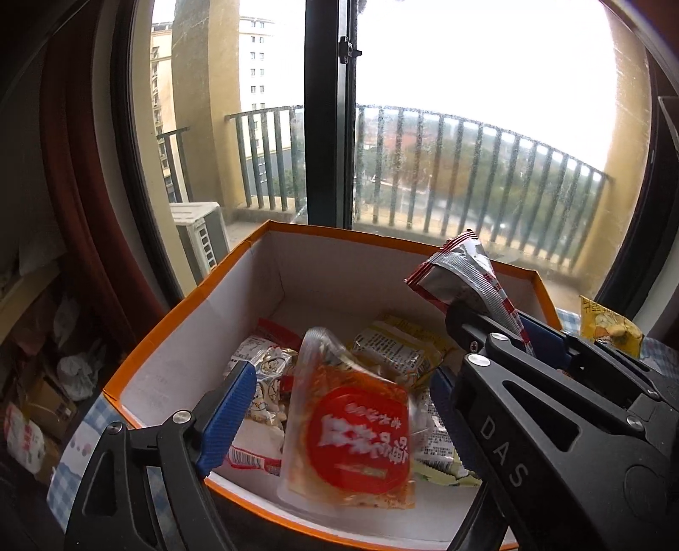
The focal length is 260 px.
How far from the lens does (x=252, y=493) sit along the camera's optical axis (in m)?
0.15

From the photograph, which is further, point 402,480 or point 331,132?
point 331,132

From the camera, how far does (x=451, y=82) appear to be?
13.53 inches

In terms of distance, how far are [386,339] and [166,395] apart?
0.20 m

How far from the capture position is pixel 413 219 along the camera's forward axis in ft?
1.87

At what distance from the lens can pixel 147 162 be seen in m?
0.71

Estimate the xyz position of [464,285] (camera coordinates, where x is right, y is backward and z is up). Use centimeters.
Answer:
(6.1, -12.1, 0.5)

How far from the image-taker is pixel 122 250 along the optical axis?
29.03 inches

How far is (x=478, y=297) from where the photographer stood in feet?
0.38

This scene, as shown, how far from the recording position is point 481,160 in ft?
1.42

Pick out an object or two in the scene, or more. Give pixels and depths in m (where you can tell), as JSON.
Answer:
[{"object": "orange-rimmed cardboard box", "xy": [183, 305]}, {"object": "yellow bag", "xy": [607, 326]}, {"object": "red-orange label", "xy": [352, 432], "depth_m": 0.146}]

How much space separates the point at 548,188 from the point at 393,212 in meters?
0.38

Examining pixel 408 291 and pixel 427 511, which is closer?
pixel 427 511

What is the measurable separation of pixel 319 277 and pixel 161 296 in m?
1.07

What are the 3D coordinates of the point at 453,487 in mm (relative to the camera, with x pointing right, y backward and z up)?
(94, -161, -161)

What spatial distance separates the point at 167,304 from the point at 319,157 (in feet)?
3.40

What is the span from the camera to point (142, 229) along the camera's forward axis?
81.7 cm

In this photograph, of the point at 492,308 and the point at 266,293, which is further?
the point at 266,293
